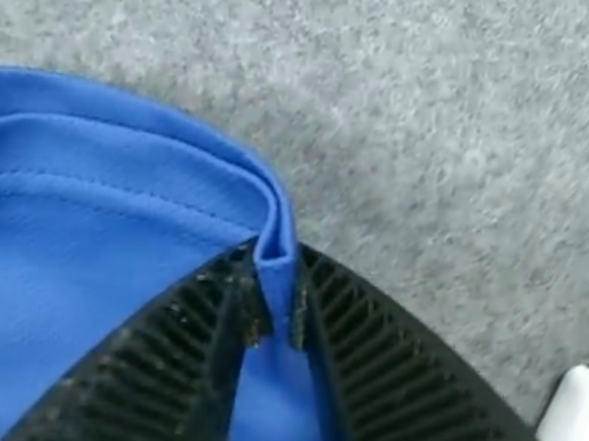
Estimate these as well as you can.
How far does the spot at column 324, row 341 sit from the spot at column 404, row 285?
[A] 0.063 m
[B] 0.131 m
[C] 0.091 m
A
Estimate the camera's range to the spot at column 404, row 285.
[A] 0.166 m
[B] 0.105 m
A
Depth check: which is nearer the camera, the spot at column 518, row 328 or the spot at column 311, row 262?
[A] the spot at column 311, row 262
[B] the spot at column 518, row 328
A
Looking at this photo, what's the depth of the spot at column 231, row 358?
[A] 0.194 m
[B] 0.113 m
B
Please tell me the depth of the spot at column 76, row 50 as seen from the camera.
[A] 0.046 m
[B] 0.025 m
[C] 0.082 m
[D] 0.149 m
D
